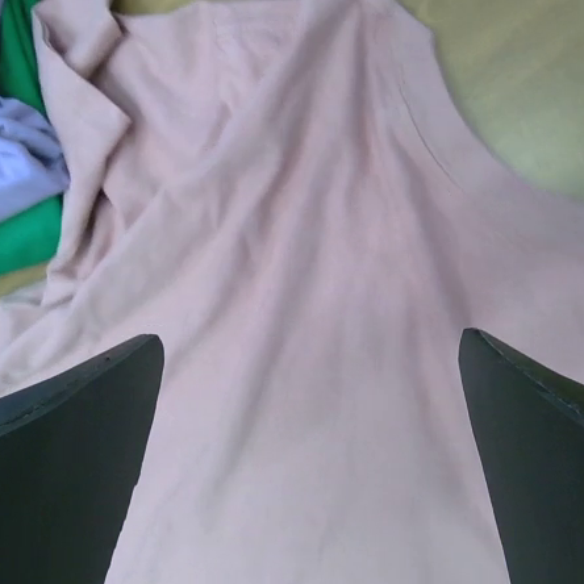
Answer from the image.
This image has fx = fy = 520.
Q: The green cloth t-shirt at [23, 241] — depth? A rough figure will do. Tell me briefly.
A: Close to 13 inches.
Q: do i go right to grab the pink cloth at [288, 208]? Return a boolean.
A: False
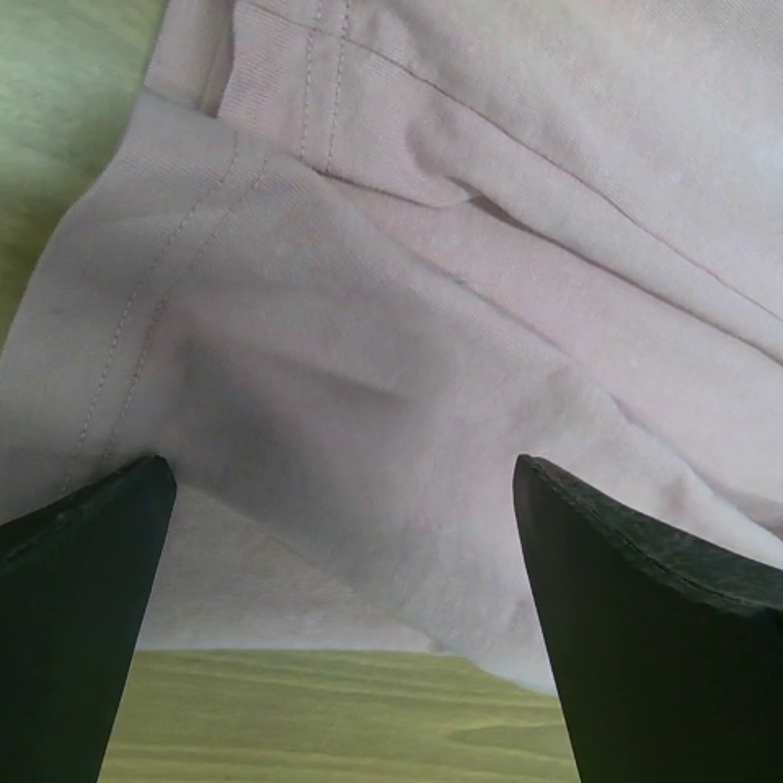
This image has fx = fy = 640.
Q: The pink cloth at [467, 235] — depth? A rough figure will do. Tell me briefly.
A: Close to 7 inches.
Q: do i go right to grab the pink cloth at [467, 235]? Return a boolean.
A: True
